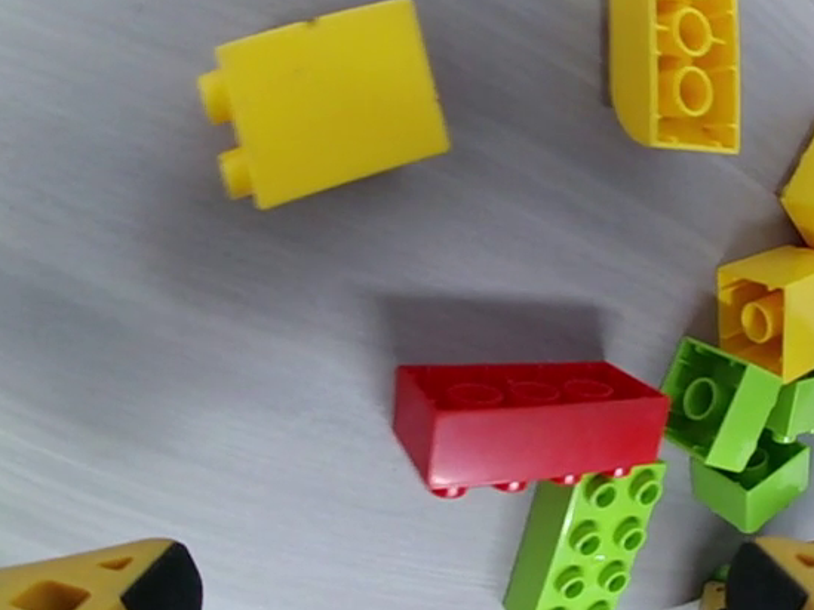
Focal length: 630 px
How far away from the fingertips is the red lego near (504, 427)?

Roughly 0.051 metres.

